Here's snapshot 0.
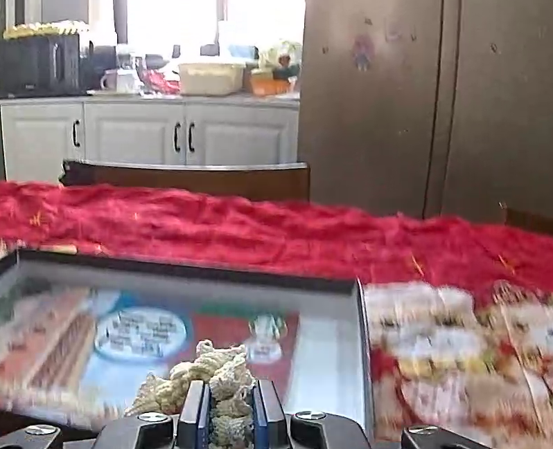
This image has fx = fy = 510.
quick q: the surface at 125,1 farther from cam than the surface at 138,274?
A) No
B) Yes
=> B)
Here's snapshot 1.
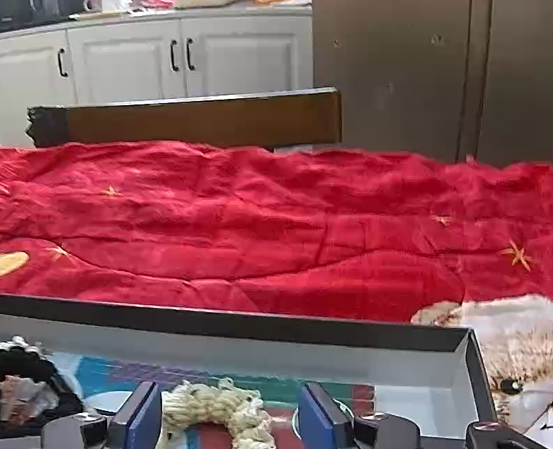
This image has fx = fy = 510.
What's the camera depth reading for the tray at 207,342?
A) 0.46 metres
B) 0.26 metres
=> B)
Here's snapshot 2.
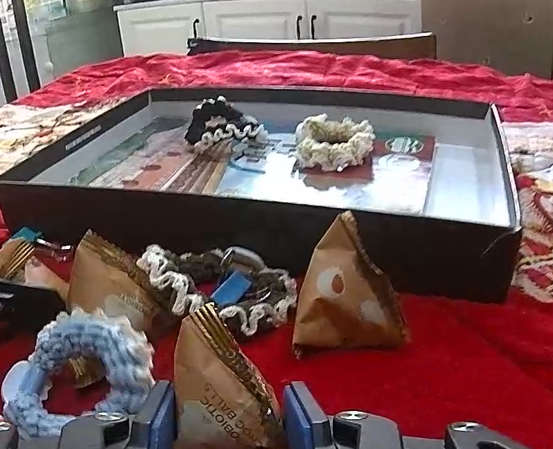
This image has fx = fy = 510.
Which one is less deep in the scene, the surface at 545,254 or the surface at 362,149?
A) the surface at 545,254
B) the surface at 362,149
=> A)
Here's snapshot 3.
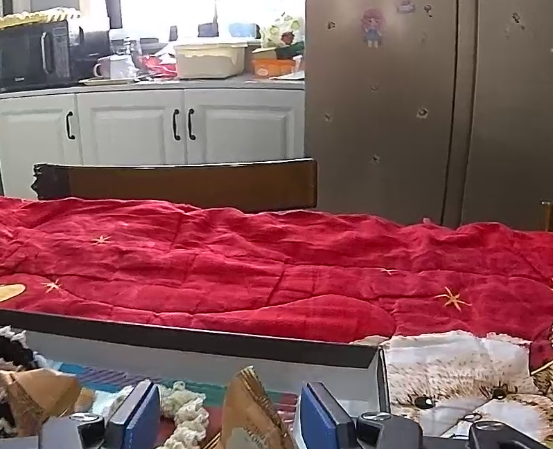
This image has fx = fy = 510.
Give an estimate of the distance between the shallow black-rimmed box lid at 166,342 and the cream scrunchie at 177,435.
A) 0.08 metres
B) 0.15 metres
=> A)
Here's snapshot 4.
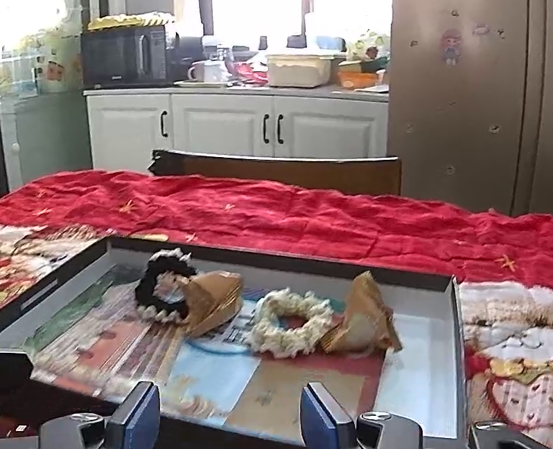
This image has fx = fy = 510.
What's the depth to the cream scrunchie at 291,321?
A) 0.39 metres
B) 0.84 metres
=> A)
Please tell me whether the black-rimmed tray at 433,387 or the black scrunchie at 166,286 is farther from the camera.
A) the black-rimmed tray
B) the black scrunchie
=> B)
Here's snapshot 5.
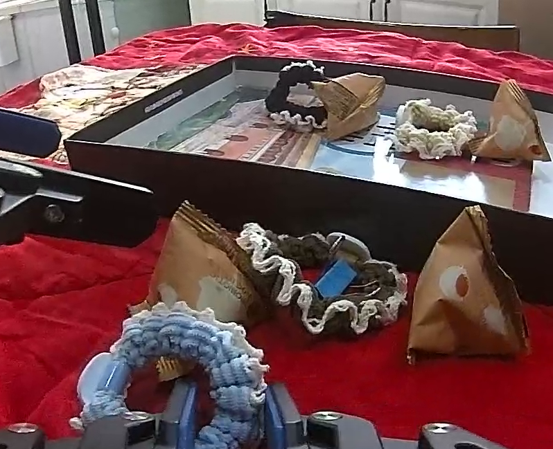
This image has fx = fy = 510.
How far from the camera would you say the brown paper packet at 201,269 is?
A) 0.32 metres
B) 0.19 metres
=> B)
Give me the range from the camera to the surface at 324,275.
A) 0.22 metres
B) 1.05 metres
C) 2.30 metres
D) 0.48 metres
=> A)
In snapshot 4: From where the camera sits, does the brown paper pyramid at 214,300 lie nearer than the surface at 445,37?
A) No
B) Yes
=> B)
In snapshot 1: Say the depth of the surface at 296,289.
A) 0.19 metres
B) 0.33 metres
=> B)
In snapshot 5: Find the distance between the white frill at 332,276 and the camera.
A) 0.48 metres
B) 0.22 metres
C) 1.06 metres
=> B)
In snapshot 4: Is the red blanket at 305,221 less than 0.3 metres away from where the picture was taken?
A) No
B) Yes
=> A)
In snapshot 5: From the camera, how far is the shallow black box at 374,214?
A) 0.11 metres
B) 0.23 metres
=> B)
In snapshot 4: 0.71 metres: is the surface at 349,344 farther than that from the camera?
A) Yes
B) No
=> B)
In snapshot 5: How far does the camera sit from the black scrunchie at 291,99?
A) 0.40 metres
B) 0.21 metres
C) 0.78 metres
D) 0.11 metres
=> A)
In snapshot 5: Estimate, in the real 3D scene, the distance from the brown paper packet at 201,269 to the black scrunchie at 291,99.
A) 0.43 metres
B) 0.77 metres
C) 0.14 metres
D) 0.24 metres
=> D)
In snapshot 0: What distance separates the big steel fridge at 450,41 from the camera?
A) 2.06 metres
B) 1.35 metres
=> B)
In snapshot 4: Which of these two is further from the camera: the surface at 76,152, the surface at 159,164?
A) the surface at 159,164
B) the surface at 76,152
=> B)
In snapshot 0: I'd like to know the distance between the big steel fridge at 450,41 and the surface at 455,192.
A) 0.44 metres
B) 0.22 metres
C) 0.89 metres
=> A)
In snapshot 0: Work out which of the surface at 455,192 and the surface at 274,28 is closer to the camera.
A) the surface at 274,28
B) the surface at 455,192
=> B)
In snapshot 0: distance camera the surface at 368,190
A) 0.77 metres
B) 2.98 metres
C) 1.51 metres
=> C)
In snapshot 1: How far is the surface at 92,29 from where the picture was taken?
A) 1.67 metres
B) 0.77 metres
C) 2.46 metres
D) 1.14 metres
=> A)
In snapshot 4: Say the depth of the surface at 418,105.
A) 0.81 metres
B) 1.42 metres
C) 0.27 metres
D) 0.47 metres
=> B)
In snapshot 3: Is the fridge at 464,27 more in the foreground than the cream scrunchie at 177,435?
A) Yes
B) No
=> B)
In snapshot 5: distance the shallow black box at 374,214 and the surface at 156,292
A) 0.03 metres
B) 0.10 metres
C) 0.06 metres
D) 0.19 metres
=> B)
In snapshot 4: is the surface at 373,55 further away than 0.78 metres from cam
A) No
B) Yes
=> B)
